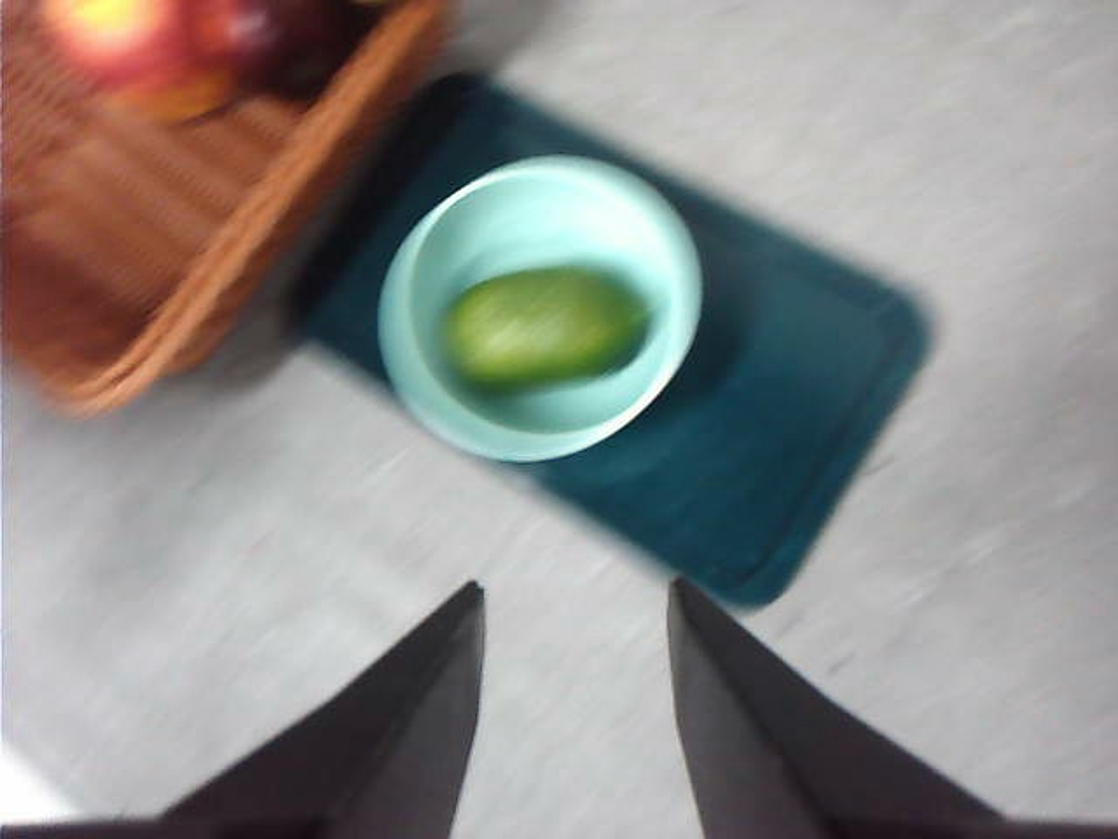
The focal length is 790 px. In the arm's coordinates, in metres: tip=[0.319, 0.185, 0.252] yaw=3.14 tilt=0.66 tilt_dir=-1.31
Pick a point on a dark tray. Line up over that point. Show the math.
Dark tray: at (727, 476)
Where the gripper would land: (674, 620)
Gap right in the image ~ 0.025 m
Gap up in the image ~ 0.060 m
Image right, in the arm's axes = (cos(yaw), sin(yaw)) = (cos(3.14), sin(3.14)) = (-1.000, 0.002)
Image up, in the arm's axes = (-sin(yaw), cos(yaw)) = (-0.002, -1.000)
Move = gap right * image right + gap up * image up = 0.025 * (-1.000, 0.002) + 0.060 * (-0.002, -1.000) = (-0.025, -0.060) m
Goal = tip + move = (0.319, 0.185) + (-0.025, -0.060) = (0.294, 0.125) m
Length of the move = sqrt((-0.025)**2 + (-0.060)**2) = 0.065 m
Lined up already (within 0.02 m)? 0.065 >= 0.02, so no
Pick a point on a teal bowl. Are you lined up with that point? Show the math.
Teal bowl: at (542, 210)
Where the gripper would land: (674, 620)
Gap right in the image ~ -0.048 m
Gap up in the image ~ 0.170 m
Image right, in the arm's axes = (cos(yaw), sin(yaw)) = (cos(3.14), sin(3.14)) = (-1.000, 0.002)
Image up, in the arm's axes = (-sin(yaw), cos(yaw)) = (-0.002, -1.000)
Move = gap right * image right + gap up * image up = -0.048 * (-1.000, 0.002) + 0.170 * (-0.002, -1.000) = (0.048, -0.170) m
Goal = tip + move = (0.319, 0.185) + (0.048, -0.170) = (0.367, 0.015) m
Length of the move = sqrt(0.048**2 + (-0.170)**2) = 0.177 m
Lined up (within 0.02 m)? 0.177 >= 0.02, so no
